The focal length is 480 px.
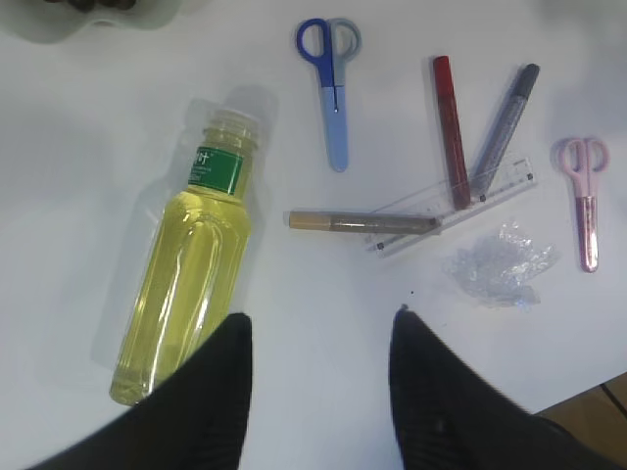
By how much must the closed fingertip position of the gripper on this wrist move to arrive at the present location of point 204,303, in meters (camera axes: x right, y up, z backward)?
(-0.074, -0.023, -0.193)

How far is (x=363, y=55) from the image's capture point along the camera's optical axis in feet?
1.311

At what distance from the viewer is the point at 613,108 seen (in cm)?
45.4

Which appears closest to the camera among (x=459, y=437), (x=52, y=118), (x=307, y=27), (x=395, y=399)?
(x=459, y=437)

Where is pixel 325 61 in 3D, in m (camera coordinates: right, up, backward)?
(0.009, 0.127, -0.387)

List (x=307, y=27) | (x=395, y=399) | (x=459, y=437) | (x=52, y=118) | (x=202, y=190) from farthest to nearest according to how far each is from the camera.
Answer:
(x=307, y=27), (x=52, y=118), (x=202, y=190), (x=395, y=399), (x=459, y=437)

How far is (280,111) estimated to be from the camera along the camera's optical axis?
1.256 ft

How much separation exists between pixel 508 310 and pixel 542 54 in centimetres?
23.2

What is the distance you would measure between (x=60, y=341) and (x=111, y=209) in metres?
0.099

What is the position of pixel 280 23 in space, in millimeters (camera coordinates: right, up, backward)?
(-27, 156, -384)

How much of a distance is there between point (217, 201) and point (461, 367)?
0.811 feet

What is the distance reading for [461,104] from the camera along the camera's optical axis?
1.374 feet

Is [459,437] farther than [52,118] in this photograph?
No

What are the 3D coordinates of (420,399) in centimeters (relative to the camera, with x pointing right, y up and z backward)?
(2.1, -3.5, -9.3)

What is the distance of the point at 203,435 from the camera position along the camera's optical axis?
0.074 meters

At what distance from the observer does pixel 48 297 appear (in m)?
0.342

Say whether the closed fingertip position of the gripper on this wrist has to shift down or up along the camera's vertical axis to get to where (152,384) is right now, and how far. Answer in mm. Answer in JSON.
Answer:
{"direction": "down", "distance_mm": 71}

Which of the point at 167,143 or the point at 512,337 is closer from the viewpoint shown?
the point at 167,143

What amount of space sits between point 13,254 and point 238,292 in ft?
0.518

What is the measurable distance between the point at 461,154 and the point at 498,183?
0.040 meters

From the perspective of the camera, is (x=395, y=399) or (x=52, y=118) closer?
(x=395, y=399)

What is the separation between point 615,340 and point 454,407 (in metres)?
0.459

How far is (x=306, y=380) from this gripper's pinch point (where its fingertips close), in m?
0.278

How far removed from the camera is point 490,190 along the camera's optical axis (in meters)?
0.411

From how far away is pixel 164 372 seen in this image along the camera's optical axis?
30.4cm

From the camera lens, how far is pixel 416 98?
0.410 metres

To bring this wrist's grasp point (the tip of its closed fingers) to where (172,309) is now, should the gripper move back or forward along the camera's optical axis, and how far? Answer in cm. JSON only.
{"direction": "forward", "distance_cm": 18.6}
